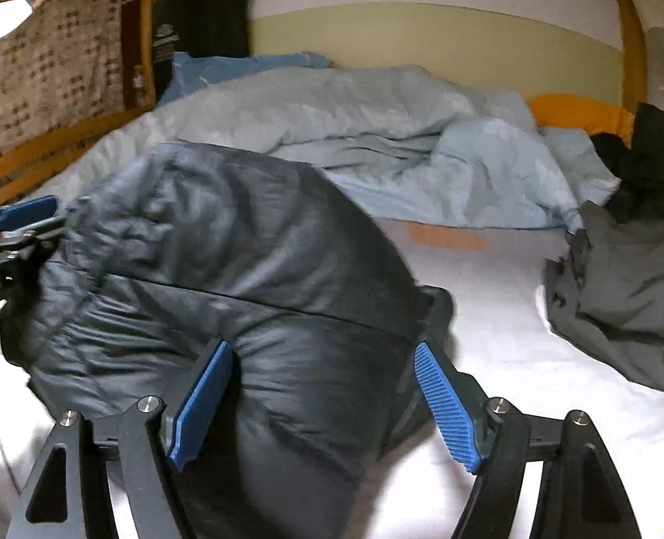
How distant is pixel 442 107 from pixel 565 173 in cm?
31.3

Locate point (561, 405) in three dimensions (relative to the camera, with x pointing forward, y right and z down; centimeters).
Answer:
(17.8, 18.7, 11.1)

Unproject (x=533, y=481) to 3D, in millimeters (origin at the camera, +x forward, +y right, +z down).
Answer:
(136, 140, 147)

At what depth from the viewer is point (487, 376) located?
0.723ft

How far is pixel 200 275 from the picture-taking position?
122 mm

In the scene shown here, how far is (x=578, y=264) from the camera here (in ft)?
0.786

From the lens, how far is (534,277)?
0.330 metres

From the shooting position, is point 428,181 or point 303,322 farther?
point 428,181

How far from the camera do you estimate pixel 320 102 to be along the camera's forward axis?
0.626 meters

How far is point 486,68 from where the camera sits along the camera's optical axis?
2.404ft

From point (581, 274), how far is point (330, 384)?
276 millimetres

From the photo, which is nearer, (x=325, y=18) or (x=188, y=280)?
(x=188, y=280)

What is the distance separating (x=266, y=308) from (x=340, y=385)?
44 millimetres

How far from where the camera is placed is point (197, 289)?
12.2 centimetres

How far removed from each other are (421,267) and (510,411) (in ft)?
1.014

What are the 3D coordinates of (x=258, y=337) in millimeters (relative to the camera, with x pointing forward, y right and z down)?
(118, -29, 28)

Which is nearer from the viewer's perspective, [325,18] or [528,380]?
[528,380]

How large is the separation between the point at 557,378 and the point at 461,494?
0.446ft

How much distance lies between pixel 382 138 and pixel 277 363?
0.631 metres

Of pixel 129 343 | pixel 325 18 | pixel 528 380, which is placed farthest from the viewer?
pixel 325 18

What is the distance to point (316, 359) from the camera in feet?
0.390

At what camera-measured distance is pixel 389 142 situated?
25.08 inches

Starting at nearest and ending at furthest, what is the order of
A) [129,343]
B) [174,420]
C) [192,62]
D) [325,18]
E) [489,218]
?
[174,420], [129,343], [489,218], [325,18], [192,62]
